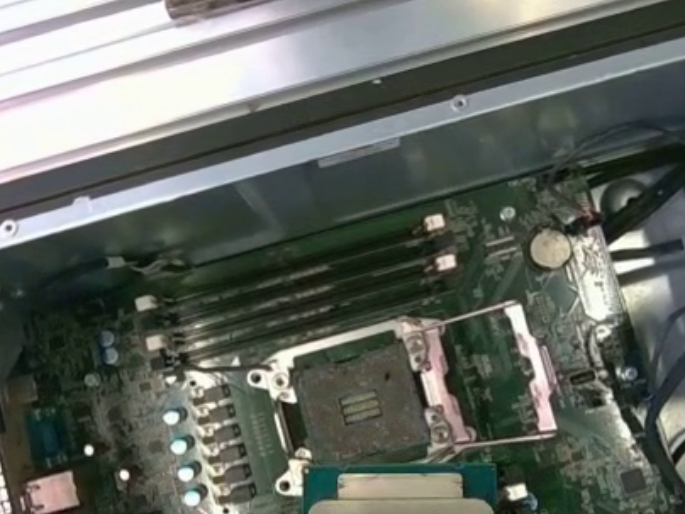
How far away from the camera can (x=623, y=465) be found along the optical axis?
0.33 metres

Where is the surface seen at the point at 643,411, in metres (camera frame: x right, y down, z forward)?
(0.150, 0.077, 0.327)

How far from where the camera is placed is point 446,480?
0.517 feet

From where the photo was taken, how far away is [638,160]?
35.9 centimetres

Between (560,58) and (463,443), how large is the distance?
0.644 ft

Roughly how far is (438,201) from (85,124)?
20.1 centimetres

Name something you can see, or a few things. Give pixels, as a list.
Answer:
- raised cpu cover [529, 348]

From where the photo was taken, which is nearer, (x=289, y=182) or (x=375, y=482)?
(x=375, y=482)

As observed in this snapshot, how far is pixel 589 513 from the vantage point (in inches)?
12.67

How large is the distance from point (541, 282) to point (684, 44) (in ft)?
0.52

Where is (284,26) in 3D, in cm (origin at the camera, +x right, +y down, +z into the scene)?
(-3.3, -12.9, 38.9)

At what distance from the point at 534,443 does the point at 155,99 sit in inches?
10.86

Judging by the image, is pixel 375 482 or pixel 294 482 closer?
pixel 375 482

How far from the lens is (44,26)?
0.40 meters

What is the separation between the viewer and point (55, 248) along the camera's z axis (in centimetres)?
26.4

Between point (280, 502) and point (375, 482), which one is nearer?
point (375, 482)

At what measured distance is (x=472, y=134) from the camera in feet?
0.76

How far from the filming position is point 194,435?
0.34m
